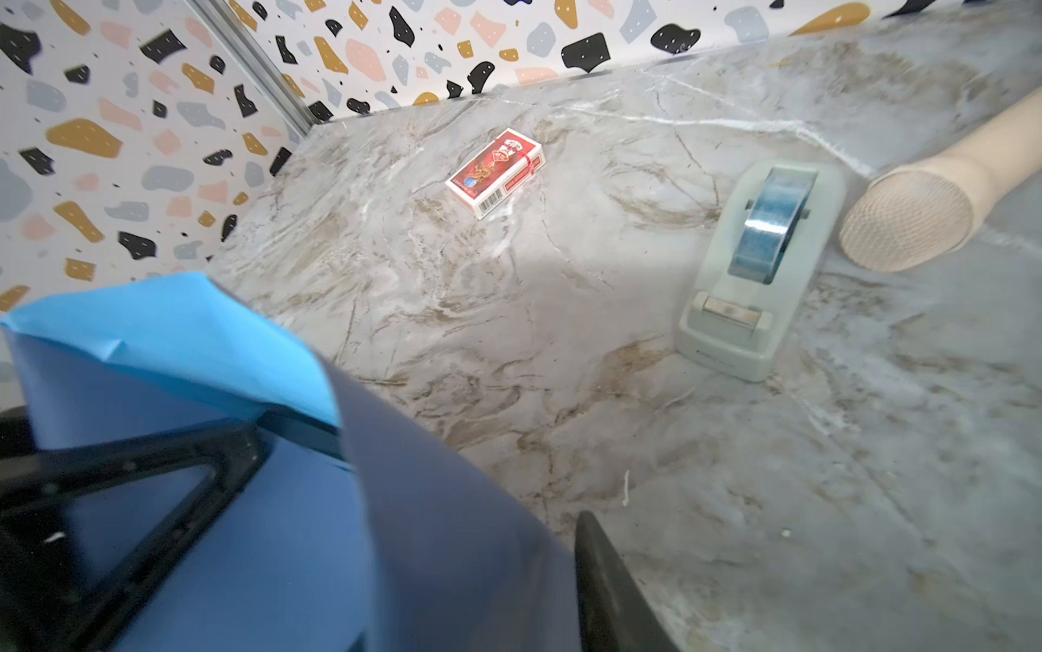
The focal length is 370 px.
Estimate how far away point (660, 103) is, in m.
0.354
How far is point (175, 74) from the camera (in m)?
0.527
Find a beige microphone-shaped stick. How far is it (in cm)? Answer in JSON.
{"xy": [920, 211], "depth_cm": 18.0}
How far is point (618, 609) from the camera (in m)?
0.063
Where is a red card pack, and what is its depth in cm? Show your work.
Pixel: (508, 161)
Edges: (462, 201), (532, 140)
Size in the image = √((532 - 462)² + (201 - 140)²) = 93 px
Actual size ≈ 9.0 cm
Depth = focal length · actual size / size in the image = 370 · 9.0 / 93 = 35.8 cm
